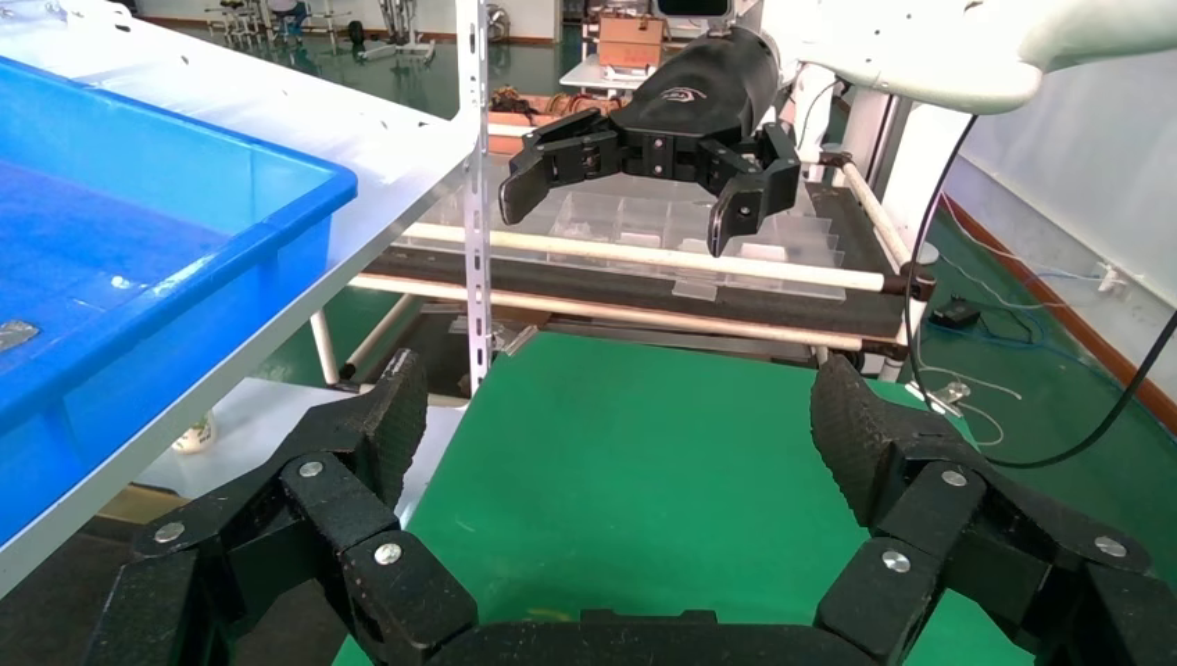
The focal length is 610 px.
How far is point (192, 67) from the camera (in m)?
0.607
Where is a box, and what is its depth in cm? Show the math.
Pixel: (630, 35)
Edges: (600, 41), (661, 44)
Size in the image = √((661 − 600)² + (44 − 41)²) = 61 px
True size ≈ 28.9 cm
Depth = focal length × true size ÷ size in the image = 610 × 28.9 ÷ 61 = 289.0 cm
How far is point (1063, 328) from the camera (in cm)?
228.3
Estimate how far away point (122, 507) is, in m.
0.595
